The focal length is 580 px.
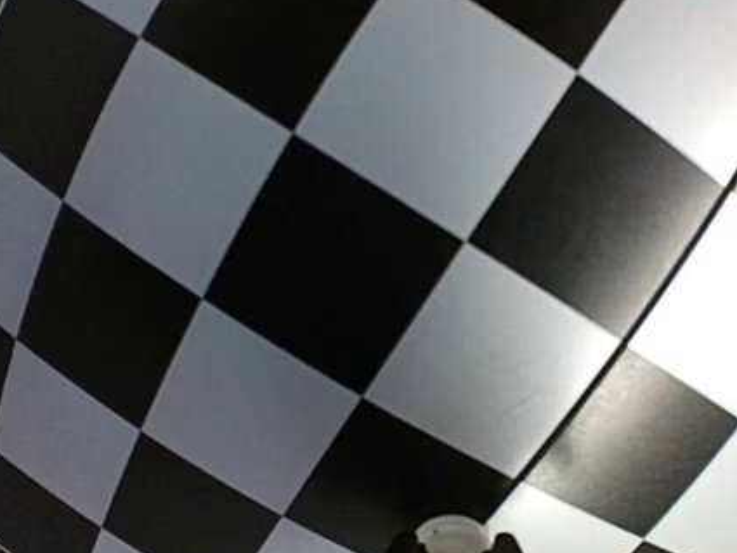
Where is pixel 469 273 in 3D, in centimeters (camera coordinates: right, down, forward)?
(1.6, -0.1, 9.1)

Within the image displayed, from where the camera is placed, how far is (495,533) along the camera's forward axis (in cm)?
10.3

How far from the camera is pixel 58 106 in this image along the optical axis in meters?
0.091

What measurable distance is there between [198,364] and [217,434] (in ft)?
0.045

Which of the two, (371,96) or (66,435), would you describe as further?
(66,435)

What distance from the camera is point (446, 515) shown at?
10.2cm

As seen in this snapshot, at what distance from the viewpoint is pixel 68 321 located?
101 millimetres

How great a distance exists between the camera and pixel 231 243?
9.4cm

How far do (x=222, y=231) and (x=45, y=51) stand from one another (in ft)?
0.155

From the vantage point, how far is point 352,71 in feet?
0.278

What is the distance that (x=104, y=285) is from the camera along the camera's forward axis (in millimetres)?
98

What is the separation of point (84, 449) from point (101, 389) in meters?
0.017

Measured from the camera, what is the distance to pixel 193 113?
0.292 ft

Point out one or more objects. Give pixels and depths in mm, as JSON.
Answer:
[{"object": "white pawn", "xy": [446, 534], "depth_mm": 98}]

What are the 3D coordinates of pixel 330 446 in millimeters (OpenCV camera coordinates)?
(-7, 30, 101)

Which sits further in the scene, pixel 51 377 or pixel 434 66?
pixel 51 377

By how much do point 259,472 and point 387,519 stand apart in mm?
25
